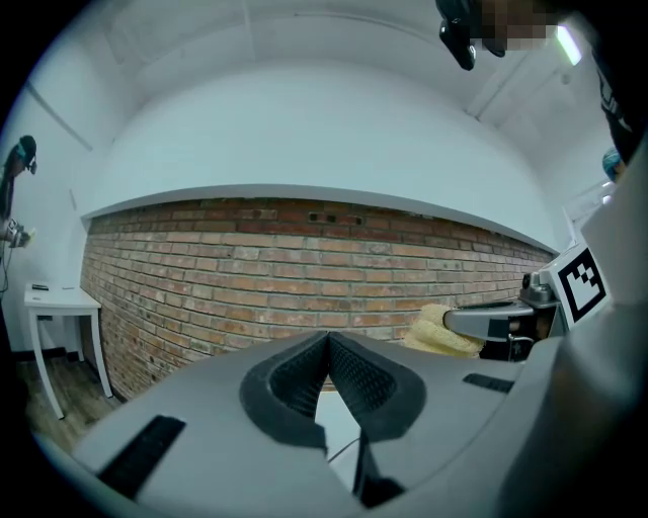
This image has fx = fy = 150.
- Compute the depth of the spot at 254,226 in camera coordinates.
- Somewhere near 598 millimeters.
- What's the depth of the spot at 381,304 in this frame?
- Roughly 574 millimeters from the viewpoint.
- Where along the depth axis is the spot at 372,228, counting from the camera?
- Roughly 636 millimeters.
